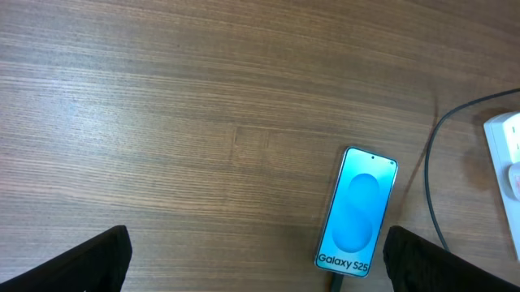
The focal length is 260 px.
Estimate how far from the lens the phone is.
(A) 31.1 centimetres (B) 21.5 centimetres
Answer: A
